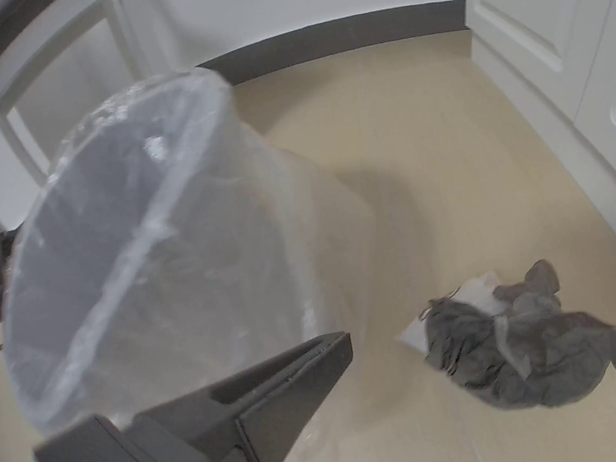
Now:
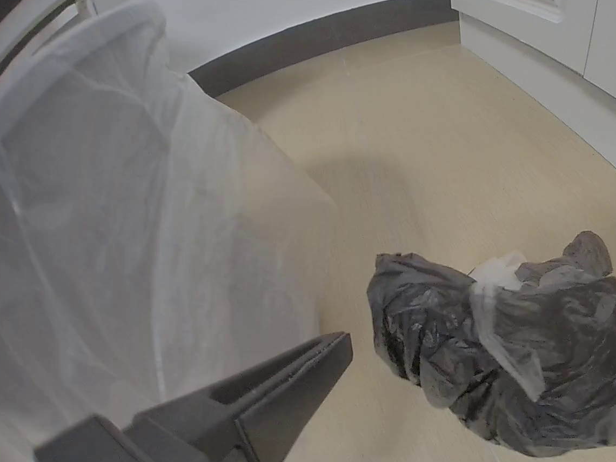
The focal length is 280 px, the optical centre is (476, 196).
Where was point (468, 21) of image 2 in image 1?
[479, 41]
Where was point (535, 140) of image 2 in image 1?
[527, 170]
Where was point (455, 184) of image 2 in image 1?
[455, 205]
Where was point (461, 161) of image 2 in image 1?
[461, 184]
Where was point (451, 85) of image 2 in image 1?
[459, 104]
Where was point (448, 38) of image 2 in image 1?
[460, 50]
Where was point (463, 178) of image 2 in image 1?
[461, 200]
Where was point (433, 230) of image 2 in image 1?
[434, 245]
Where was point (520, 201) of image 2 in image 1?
[506, 226]
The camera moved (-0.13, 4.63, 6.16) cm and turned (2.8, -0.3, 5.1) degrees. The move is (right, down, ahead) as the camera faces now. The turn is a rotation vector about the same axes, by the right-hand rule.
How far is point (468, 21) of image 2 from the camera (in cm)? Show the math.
Same point in image 1: (479, 41)
Lens distortion: too large to triangulate
Depth: about 51.1 cm
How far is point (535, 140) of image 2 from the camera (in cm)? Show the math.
Same point in image 1: (527, 170)
Lens distortion: small
Without the rotation = (527, 170) rotated by (-2.8, 0.3, -5.1) degrees = (526, 179)
Parallax in y = 179 - 140 = 39 px
Pixels from centre = 179 - 196 = -17 px
Depth = (focal length * move down - pixels from centre * move ahead) / parallax = (280 * 4.63 - (-17) * 6.16) / 39 = (1296.4 - (-104.72)) / 39 = 1401.12 / 39 = 35.9 cm
